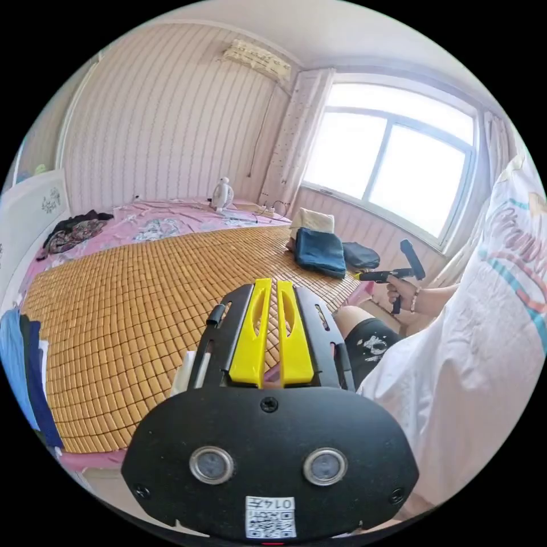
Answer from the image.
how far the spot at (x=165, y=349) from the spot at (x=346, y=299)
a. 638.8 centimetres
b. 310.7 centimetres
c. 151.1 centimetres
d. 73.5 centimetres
d. 73.5 centimetres

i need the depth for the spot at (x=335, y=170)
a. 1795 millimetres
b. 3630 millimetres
a. 1795 millimetres

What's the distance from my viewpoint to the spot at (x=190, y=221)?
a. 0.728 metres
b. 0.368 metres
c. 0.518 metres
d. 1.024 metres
d. 1.024 metres

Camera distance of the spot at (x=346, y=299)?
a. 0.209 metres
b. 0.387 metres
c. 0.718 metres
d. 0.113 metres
c. 0.718 metres

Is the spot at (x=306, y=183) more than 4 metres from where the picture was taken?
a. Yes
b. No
b. No

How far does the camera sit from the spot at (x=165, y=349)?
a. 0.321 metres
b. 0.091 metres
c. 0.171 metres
a. 0.321 metres

